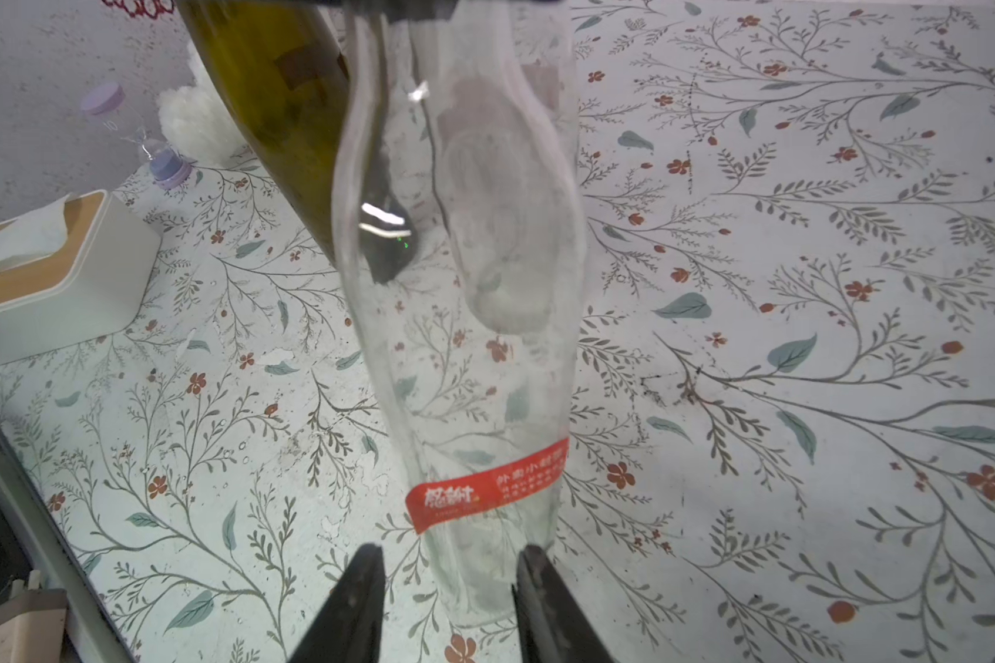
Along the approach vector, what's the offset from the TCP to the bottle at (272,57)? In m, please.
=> 0.184 meters
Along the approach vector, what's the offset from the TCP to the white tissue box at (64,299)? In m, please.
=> 0.261 meters
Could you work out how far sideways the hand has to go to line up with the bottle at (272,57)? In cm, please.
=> Left 9.5 centimeters
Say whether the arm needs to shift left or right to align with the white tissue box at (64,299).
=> Left
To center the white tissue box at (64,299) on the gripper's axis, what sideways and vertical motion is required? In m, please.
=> Left 0.342 meters and down 0.034 meters
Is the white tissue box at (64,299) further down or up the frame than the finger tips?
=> Up
